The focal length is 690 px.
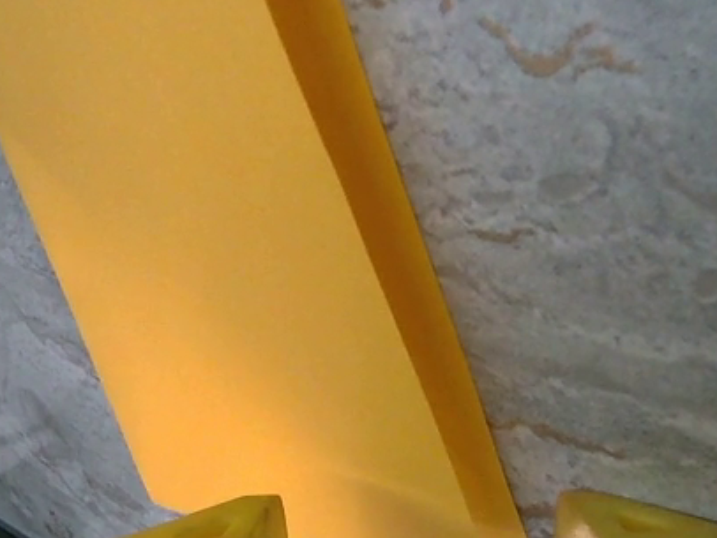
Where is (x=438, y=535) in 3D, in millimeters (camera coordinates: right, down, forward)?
(13, 43, 111)

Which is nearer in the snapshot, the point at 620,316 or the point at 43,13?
the point at 620,316

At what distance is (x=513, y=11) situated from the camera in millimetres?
66

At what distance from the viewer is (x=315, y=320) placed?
107mm

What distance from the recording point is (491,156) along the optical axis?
7.5 cm

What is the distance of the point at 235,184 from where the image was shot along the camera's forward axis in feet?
0.348

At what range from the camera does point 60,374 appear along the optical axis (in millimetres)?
203

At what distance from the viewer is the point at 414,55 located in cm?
7.6

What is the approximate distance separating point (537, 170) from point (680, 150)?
1.5cm

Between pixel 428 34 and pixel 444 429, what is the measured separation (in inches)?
2.17

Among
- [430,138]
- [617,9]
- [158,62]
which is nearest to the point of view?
[617,9]

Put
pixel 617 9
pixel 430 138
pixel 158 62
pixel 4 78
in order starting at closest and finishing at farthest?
1. pixel 617 9
2. pixel 430 138
3. pixel 158 62
4. pixel 4 78

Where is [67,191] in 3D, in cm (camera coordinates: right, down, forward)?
(-5.9, -1.6, 14.6)

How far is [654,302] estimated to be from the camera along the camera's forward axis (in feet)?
0.227

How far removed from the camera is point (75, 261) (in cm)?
16.0

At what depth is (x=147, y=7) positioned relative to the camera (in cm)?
10.2

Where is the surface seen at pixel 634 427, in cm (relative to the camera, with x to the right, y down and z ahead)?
(3.2, 1.8, 7.7)

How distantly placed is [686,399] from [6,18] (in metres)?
0.131

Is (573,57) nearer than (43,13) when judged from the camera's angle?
Yes

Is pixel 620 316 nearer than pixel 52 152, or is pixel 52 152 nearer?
pixel 620 316

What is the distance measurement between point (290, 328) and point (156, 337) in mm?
47

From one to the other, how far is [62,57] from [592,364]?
0.337 feet

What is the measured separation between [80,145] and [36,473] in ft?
0.612
